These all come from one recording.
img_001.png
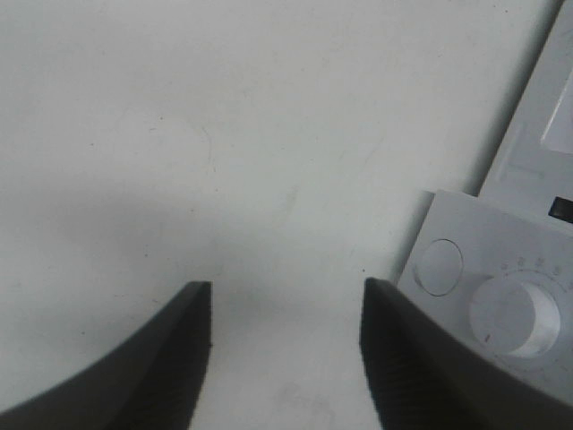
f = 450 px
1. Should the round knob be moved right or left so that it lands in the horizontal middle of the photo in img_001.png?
left
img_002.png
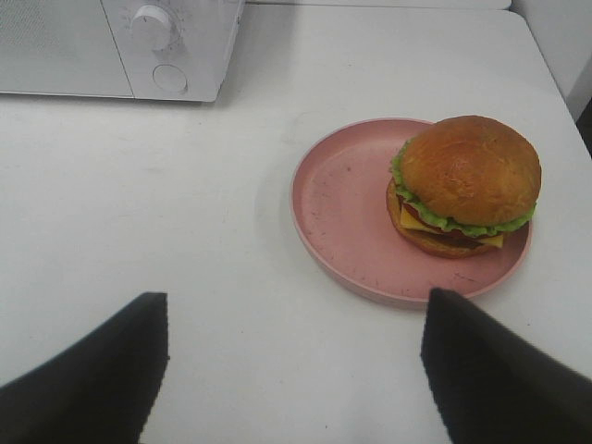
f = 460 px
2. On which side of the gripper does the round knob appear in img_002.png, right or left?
left
